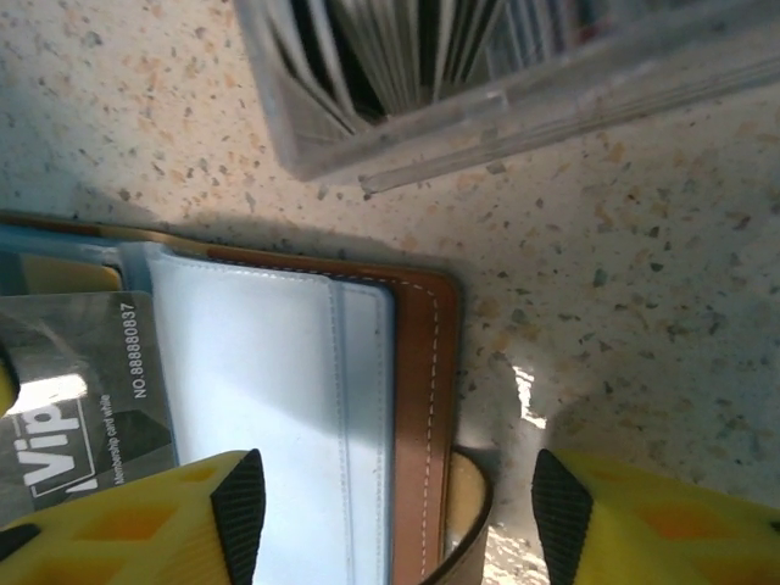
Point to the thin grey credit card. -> (x=73, y=414)
